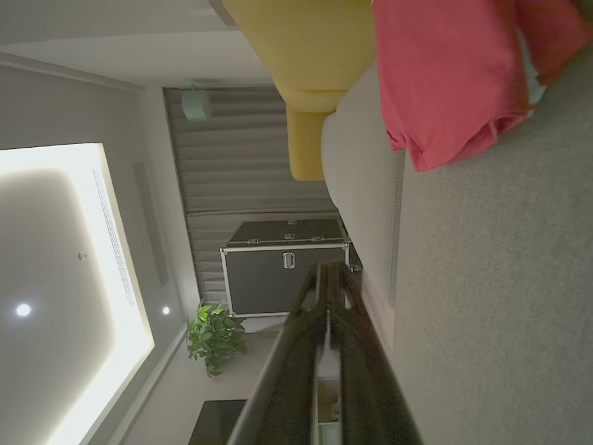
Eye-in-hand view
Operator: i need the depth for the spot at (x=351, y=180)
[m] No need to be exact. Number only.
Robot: 0.9
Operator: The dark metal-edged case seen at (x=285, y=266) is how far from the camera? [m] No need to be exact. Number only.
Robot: 2.8
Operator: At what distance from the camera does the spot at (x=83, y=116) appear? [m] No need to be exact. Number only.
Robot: 2.7
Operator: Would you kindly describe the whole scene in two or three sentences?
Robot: The camera's view is turned sideways, showing an indoor room with a red cloth lying on a grey fabric surface and a yellow object beside it. In the background there are a dark case with metal edges, a leafy green plant and grey curtain-like folds. A bright, lit ceiling panel is on the left, and the dark gripper reaches in from the bottom.
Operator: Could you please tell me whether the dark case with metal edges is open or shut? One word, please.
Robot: Shut
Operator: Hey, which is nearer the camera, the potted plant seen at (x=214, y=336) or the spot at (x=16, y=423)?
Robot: spot at (x=16, y=423)
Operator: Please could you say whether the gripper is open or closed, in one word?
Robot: Closed
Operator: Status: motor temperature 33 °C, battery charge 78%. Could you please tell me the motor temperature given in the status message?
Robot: The motor temperature is 33 °C.
